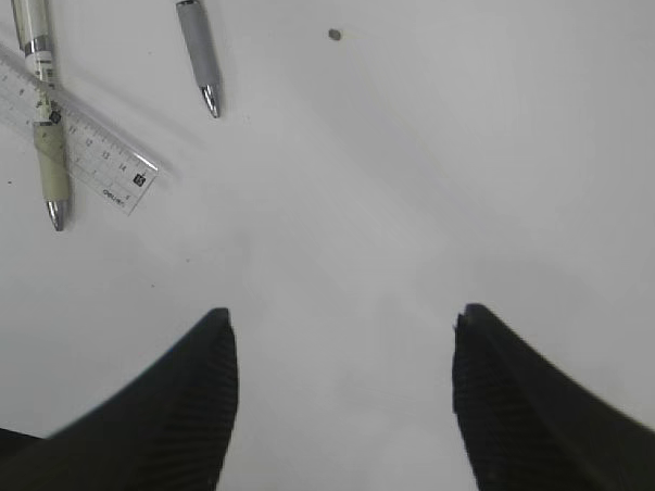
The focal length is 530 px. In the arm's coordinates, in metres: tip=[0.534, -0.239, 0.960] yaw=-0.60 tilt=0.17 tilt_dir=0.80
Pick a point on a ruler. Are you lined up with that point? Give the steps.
Ruler: at (103, 160)
Spot straight below the gripper: (328, 177)
Offset right in the picture: about -0.109 m
Offset up in the picture: about 0.011 m
Picture right, in the arm's axes = (cos(yaw), sin(yaw)) = (cos(-0.60), sin(-0.60)) = (0.825, -0.565)
Picture up, in the arm's axes = (-sin(yaw), cos(yaw)) = (0.565, 0.825)
Move = offset right * picture right + offset up * picture up = -0.109 * (0.825, -0.565) + 0.011 * (0.565, 0.825) = (-0.084, 0.071) m
Goal = tip + move = (0.534, -0.239) + (-0.084, 0.071) = (0.450, -0.168) m
Distance to move = sqrt((-0.084)^2 + 0.071^2) = 0.110 m
Lined up (within 0.02 m)? 0.110 >= 0.02, so no
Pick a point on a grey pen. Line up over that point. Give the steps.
Grey pen: at (198, 57)
Spot straight below the gripper: (328, 177)
Offset right in the picture: about -0.063 m
Offset up in the picture: about 0.060 m
Picture right, in the arm's axes = (cos(yaw), sin(yaw)) = (cos(-0.60), sin(-0.60)) = (0.825, -0.565)
Picture up, in the arm's axes = (-sin(yaw), cos(yaw)) = (0.565, 0.825)
Move = offset right * picture right + offset up * picture up = -0.063 * (0.825, -0.565) + 0.060 * (0.565, 0.825) = (-0.018, 0.085) m
Goal = tip + move = (0.534, -0.239) + (-0.018, 0.085) = (0.516, -0.154) m
Distance to move = sqrt((-0.018)^2 + 0.085^2) = 0.087 m
Lined up before moving (within 0.02 m)? 0.087 >= 0.02, so no
